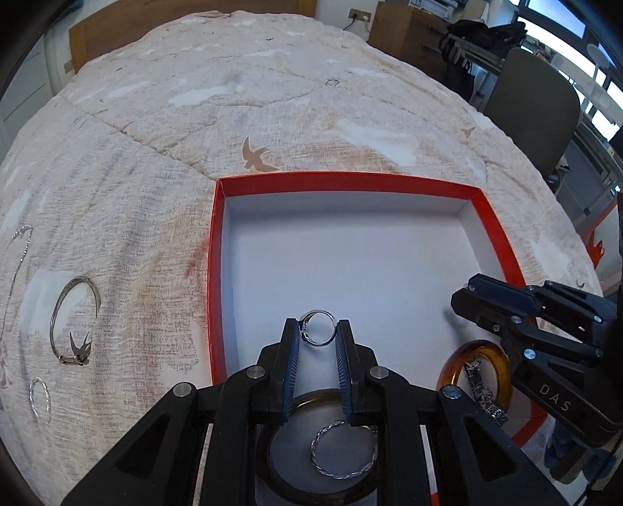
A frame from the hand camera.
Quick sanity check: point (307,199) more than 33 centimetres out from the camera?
No
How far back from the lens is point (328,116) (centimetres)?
25 centimetres
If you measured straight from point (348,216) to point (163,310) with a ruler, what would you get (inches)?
5 inches
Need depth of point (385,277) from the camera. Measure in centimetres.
15 centimetres
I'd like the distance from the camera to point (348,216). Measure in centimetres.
17 centimetres
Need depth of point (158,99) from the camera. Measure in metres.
0.25 metres
